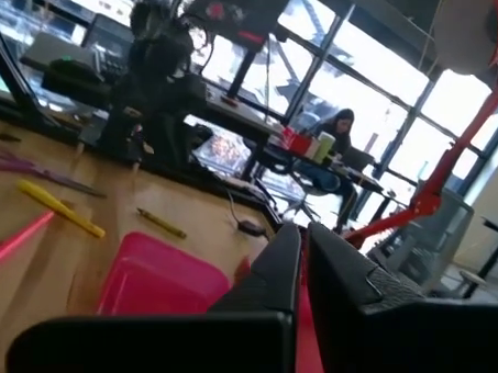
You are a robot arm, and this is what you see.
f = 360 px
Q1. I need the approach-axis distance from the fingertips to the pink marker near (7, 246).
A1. Close to 20.9 centimeters.

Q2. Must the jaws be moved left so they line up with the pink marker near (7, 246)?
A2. Yep.

